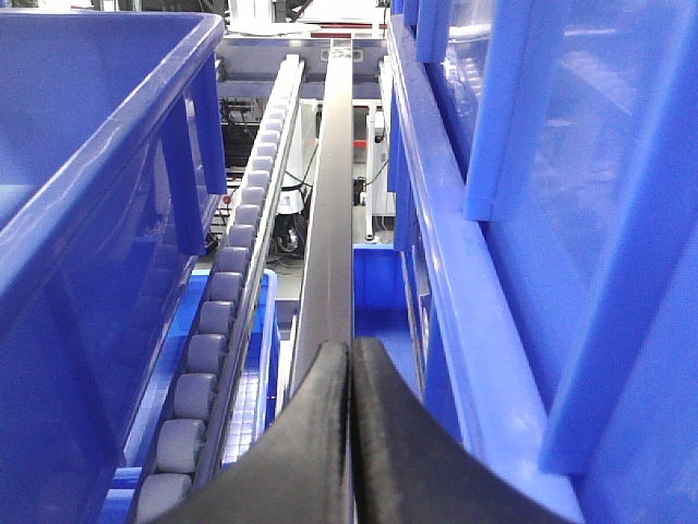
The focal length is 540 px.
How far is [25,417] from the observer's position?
203mm

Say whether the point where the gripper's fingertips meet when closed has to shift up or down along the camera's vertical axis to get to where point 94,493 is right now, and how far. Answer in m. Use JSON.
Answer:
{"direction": "down", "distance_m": 0.092}

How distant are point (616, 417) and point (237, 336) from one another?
324mm

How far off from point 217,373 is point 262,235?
0.178 m

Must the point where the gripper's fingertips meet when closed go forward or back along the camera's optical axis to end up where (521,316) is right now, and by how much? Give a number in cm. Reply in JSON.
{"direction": "forward", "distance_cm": 3.9}

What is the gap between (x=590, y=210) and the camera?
0.399 feet

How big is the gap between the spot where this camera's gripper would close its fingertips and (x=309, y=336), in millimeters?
246

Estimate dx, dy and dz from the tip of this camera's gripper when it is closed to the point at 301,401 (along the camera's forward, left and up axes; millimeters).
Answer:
(-32, 8, 4)

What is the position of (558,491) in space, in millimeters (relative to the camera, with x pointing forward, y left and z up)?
(108, -42, -49)

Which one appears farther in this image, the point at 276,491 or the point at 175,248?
the point at 175,248

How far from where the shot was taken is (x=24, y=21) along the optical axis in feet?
1.477

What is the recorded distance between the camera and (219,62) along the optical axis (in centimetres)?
95.5

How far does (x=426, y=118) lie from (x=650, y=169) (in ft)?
0.702

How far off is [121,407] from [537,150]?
0.255m

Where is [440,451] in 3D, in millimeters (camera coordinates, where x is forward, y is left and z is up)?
(75, -13, -29)

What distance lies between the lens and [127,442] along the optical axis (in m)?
0.318

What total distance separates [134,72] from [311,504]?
0.487 metres

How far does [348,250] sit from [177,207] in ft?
0.457

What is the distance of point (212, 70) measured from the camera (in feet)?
1.414

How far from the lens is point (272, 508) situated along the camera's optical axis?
0.195 feet

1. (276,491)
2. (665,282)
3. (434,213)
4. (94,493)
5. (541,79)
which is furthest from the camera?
(94,493)

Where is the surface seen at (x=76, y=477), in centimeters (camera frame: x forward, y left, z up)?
(24.9, 12.4, -10.7)

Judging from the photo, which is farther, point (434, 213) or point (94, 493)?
point (94, 493)

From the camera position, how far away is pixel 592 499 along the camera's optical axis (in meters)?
0.107

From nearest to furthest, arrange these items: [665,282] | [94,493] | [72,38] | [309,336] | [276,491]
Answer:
[276,491], [665,282], [94,493], [309,336], [72,38]

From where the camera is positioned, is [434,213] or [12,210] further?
[12,210]

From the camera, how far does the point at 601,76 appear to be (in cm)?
11.7
